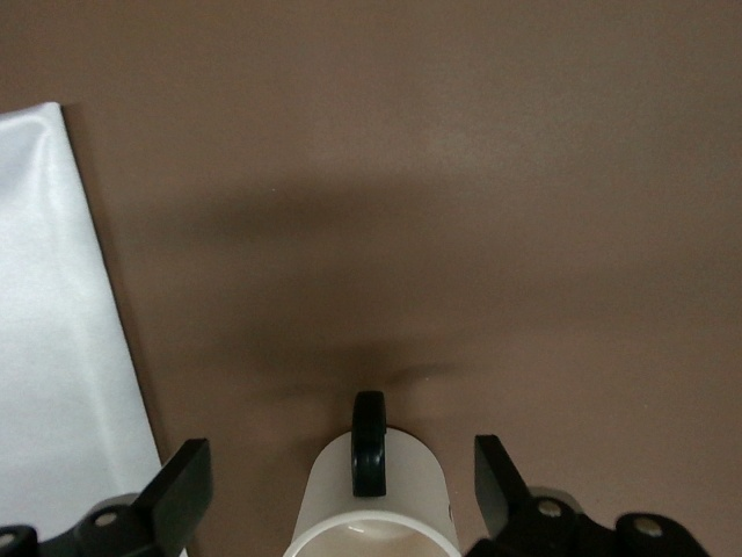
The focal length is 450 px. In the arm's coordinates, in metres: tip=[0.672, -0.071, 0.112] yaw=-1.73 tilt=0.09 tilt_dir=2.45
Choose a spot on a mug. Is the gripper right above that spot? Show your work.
Mug: at (375, 499)
Where the gripper would land: (362, 341)
Offset right in the picture ≈ 0.009 m
Offset up in the picture ≈ -0.058 m
Picture right, in the arm's axes = (cos(yaw), sin(yaw)) = (cos(-1.73), sin(-1.73)) = (-0.159, -0.987)
Picture up, in the arm's axes = (-sin(yaw), cos(yaw)) = (0.987, -0.159)
Move = offset right · picture right + offset up · picture up = 0.009 · (-0.159, -0.987) + (-0.058) · (0.987, -0.159) = (-0.059, 0.000) m
New position = tip + move = (0.672, -0.071) + (-0.059, 0.000) = (0.613, -0.071) m
Distance to move = √((-0.059)² + 0.000²) = 0.059 m
Lined up (within 0.02 m)? 0.059 ≥ 0.02, so no
